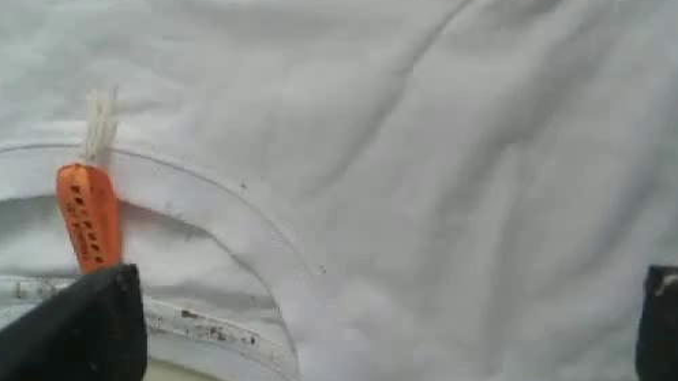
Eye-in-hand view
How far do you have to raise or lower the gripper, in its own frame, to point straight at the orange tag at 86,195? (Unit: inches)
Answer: down 1.0 in
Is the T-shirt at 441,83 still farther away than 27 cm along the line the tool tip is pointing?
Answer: no
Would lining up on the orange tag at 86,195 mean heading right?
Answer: no
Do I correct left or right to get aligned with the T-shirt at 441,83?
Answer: right
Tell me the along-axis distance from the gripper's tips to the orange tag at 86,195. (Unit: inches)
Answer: roughly 4.1 in
